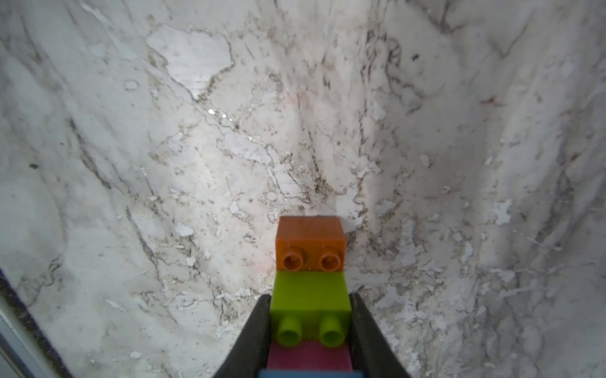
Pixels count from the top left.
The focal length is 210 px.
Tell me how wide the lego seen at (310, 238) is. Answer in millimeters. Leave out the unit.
31
